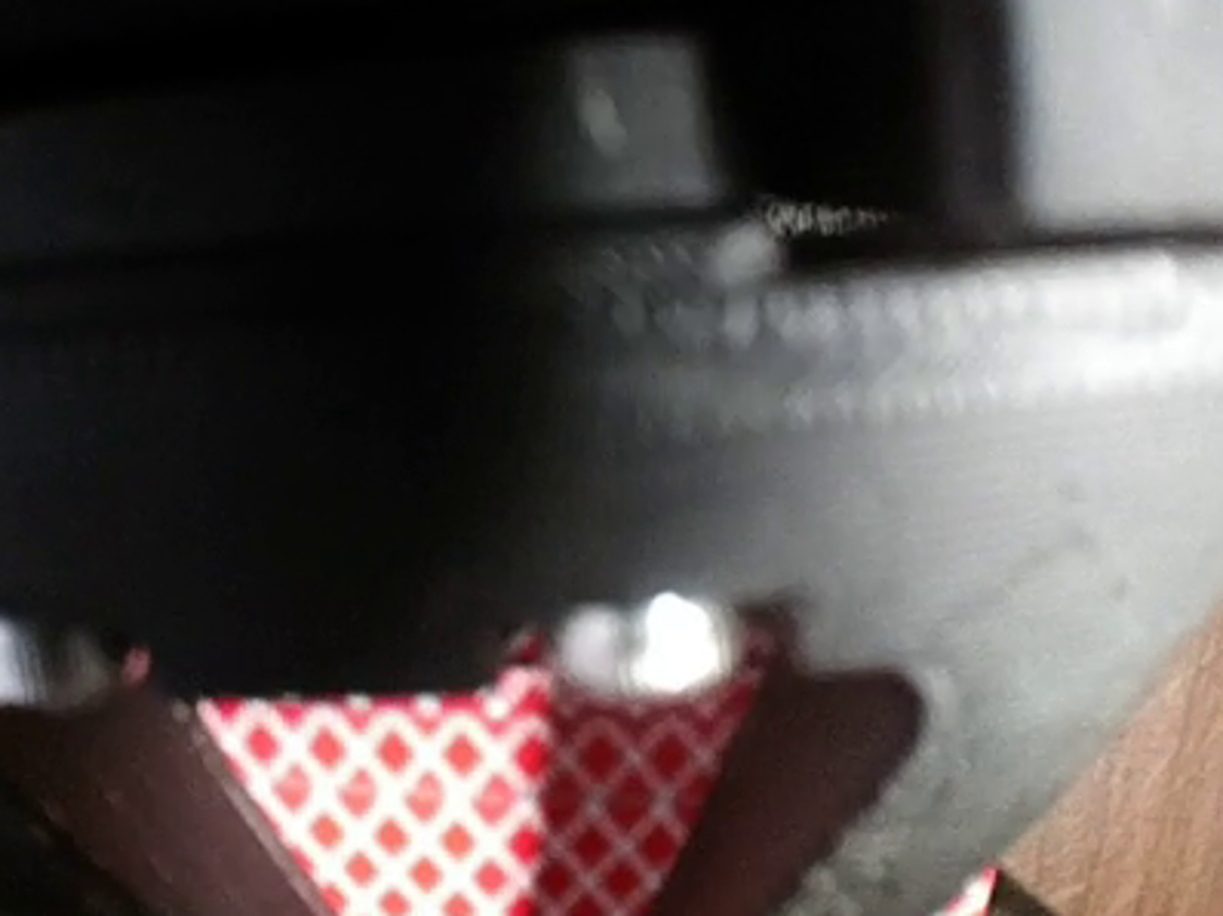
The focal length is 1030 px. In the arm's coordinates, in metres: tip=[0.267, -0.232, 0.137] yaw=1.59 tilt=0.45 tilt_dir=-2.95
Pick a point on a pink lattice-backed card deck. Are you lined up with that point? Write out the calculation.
Pink lattice-backed card deck: pixel (490, 834)
Going straight down, the gripper lands at: (552, 587)
Gap right in the picture ≈ 0.000 m
Gap up in the picture ≈ 0.014 m, ignoring height (the point only appears below the landing spot because of the viewpoint)
Picture right, in the arm's axes = (cos(yaw), sin(yaw)) = (cos(1.59), sin(1.59)) = (-0.019, 1.000)
Picture up, in the arm's axes = (-sin(yaw), cos(yaw)) = (-1.000, -0.019)
Move = gap right · picture right + gap up · picture up = 0.000 · (-0.019, 1.000) + 0.014 · (-1.000, -0.019) = (-0.014, 0.000) m
Goal = tip + move = (0.267, -0.232) + (-0.014, 0.000) = (0.253, -0.232) m
Length of the move = √((-0.014)² + 0.000²) = 0.014 m
Lined up (within 0.02 m)? 0.014 < 0.02, so yes
